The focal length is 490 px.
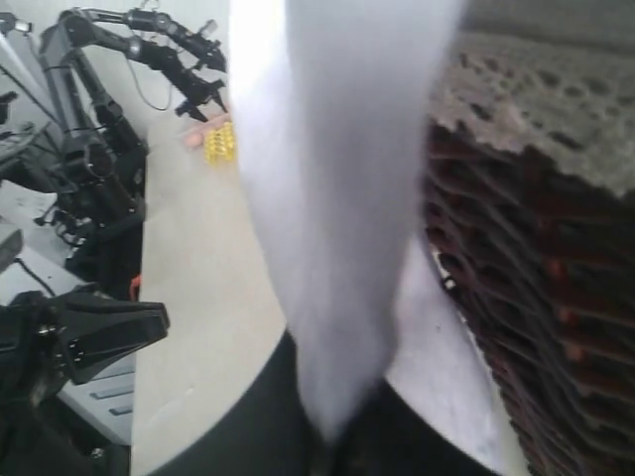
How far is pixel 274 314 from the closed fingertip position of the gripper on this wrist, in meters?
0.502

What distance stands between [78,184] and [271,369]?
106.0 centimetres

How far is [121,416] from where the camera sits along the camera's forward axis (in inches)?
48.10

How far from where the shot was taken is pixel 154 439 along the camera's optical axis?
1.705 feet

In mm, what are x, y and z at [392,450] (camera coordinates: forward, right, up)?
(66, 10, -31)

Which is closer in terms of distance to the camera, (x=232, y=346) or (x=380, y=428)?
(x=380, y=428)

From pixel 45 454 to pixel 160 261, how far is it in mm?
463

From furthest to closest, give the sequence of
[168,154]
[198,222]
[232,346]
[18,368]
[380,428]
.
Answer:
1. [168,154]
2. [198,222]
3. [232,346]
4. [18,368]
5. [380,428]

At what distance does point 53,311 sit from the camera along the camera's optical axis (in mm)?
368

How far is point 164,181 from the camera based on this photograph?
1238 mm

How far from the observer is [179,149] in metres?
1.430

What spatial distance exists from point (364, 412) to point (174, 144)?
1.504 metres

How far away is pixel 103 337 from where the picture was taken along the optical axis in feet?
1.232

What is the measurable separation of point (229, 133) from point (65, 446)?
90.7 centimetres

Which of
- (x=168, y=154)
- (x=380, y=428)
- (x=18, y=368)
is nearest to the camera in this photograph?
(x=380, y=428)

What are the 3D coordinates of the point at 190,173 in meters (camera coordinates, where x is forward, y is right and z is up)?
(1.210, -0.312, 0.115)

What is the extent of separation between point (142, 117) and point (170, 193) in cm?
75.5

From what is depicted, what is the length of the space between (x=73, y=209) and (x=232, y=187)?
1.233 ft

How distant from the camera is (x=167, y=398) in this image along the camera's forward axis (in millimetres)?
566

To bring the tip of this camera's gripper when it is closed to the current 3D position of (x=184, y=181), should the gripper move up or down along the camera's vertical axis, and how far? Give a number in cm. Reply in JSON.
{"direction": "up", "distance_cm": 12.2}

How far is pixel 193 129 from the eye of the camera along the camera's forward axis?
4.681ft

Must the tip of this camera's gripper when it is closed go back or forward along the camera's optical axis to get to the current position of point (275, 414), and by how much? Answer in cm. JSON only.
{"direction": "back", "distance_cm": 4.4}

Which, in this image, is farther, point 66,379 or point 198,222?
point 198,222

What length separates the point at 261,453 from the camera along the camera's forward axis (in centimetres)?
6.5

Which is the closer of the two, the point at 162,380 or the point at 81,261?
the point at 162,380

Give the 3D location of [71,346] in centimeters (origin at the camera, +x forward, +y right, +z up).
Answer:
(36.6, -18.1, -9.4)

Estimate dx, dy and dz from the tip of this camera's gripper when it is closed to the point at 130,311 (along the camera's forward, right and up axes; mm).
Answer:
(264, -144, -40)
